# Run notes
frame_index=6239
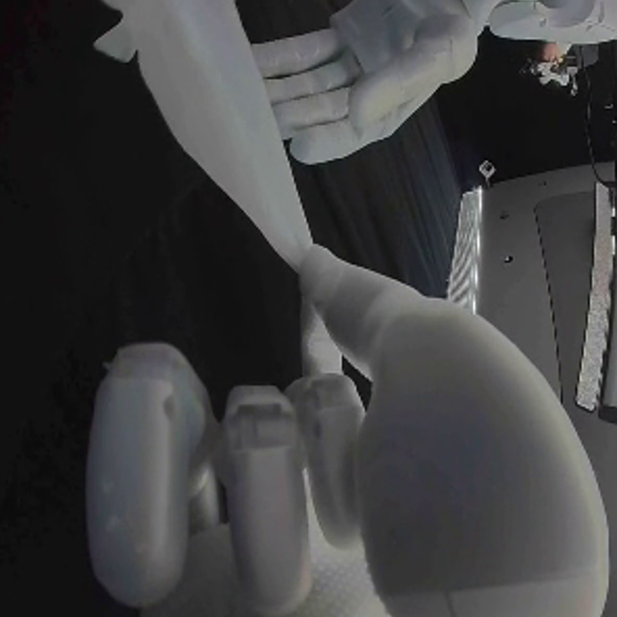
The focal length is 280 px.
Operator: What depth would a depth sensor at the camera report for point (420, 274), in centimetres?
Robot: 137.4
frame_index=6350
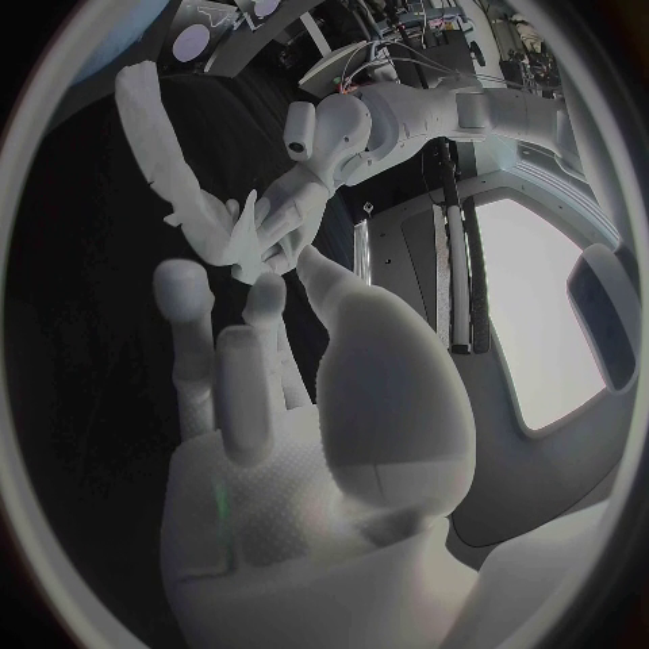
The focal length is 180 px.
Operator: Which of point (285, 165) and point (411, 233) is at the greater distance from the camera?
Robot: point (411, 233)
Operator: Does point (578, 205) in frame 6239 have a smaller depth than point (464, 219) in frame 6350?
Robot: no
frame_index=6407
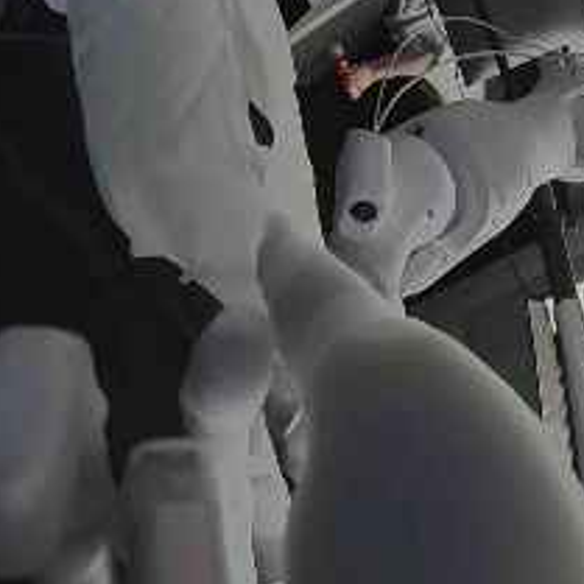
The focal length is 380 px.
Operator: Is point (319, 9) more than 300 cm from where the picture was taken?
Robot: no
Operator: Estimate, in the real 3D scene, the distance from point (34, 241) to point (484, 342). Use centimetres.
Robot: 208.5
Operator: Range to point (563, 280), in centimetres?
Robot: 51.9
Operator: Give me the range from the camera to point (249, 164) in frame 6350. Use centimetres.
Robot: 81.7
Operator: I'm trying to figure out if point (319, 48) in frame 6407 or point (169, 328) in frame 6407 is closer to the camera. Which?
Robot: point (169, 328) in frame 6407
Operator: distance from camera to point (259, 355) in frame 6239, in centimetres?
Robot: 64.5
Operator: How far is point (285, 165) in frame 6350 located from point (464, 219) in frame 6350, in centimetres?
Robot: 120.1
